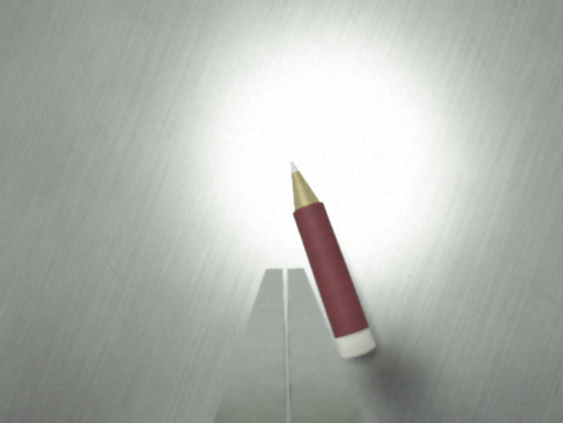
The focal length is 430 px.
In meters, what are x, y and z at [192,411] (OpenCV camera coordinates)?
(-0.046, 0.104, 0.222)

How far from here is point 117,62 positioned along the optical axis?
10.33 inches

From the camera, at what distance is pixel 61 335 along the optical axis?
0.812 ft

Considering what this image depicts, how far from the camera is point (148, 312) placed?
23.6cm

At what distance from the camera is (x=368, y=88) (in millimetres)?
221

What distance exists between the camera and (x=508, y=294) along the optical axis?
0.193 m

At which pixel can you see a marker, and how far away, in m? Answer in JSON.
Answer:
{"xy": [329, 270], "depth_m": 0.197}

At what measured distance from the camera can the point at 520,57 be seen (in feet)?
0.671

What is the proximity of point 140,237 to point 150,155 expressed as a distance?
0.156 ft

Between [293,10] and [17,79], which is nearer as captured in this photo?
[293,10]

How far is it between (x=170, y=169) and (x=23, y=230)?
0.341 ft

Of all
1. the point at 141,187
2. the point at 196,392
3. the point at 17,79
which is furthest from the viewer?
the point at 17,79

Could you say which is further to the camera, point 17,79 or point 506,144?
point 17,79

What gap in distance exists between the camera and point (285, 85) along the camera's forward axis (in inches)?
9.16

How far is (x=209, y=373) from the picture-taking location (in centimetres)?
22.3

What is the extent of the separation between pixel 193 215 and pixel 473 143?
148 millimetres

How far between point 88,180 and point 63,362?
10.7cm

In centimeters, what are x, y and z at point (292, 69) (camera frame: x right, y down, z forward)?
(0.6, -7.7, 23.3)
